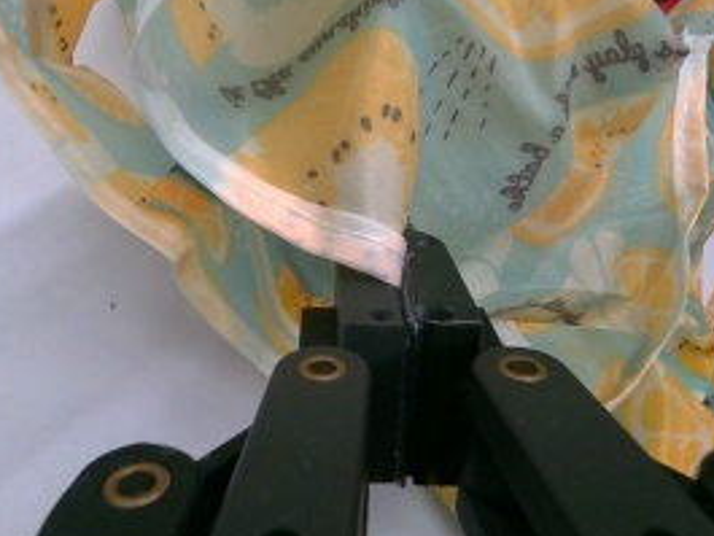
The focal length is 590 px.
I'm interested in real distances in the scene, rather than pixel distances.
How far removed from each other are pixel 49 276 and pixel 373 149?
0.322ft

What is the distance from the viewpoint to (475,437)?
0.077 m

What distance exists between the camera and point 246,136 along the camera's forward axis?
10.1 cm

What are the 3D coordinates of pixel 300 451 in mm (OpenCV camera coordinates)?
(-6, 19, 60)

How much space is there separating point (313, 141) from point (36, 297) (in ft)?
0.294

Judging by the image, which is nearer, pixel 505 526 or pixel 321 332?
pixel 505 526

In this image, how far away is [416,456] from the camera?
86 millimetres

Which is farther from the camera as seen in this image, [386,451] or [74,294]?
[74,294]

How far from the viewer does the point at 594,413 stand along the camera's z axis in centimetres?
6.6

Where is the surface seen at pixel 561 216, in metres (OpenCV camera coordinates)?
(0.055, -0.014, 0.162)

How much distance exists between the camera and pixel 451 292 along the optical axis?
0.089 metres

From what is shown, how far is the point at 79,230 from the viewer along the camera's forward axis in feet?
0.518

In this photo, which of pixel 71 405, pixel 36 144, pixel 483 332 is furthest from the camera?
pixel 36 144

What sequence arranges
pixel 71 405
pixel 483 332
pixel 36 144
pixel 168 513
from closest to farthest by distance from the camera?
pixel 168 513 → pixel 483 332 → pixel 71 405 → pixel 36 144

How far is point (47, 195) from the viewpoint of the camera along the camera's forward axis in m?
0.158

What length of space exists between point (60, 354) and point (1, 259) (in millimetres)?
30

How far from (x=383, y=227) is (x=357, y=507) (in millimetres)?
57

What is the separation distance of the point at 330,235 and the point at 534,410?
0.152 feet

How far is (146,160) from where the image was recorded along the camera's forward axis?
0.363 ft

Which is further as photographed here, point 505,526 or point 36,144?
point 36,144

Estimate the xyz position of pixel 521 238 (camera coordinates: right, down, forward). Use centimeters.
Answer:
(4.4, -0.8, 16.1)

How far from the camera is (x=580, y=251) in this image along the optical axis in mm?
162
